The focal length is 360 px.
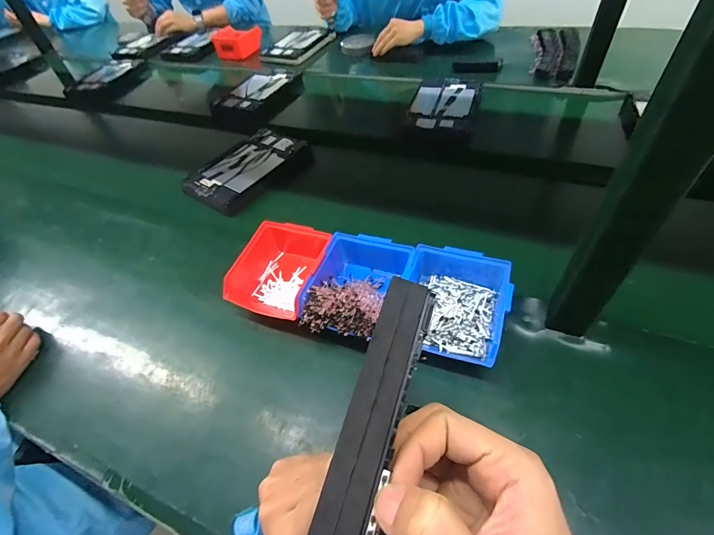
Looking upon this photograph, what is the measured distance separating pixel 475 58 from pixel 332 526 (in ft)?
4.031

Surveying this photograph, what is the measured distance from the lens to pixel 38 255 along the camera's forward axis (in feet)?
2.139

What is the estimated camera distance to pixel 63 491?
0.548 m

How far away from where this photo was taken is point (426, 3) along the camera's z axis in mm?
1116

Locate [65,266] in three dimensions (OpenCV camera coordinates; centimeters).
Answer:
(-51.1, -0.2, 63.0)

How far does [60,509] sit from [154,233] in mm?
447

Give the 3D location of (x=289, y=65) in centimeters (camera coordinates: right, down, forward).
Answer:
(-20.7, -62.4, 110.7)

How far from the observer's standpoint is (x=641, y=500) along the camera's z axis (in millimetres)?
334

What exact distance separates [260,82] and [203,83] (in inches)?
27.94

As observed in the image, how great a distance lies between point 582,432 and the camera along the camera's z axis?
375mm

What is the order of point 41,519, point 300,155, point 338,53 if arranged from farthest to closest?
point 338,53
point 300,155
point 41,519

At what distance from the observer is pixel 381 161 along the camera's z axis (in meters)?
0.834

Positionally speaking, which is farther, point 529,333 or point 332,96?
point 332,96

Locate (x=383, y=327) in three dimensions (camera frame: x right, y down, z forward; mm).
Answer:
(14, 31, 187)

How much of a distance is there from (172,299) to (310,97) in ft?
3.000

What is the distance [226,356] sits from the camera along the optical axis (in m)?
0.487

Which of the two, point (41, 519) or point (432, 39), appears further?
point (432, 39)

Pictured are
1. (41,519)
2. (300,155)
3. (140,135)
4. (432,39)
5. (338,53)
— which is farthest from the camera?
(140,135)

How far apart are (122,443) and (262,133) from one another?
0.647m

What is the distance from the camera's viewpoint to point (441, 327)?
455 mm

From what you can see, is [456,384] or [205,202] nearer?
[456,384]

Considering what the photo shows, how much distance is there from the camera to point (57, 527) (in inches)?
20.69

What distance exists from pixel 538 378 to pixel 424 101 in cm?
67.4
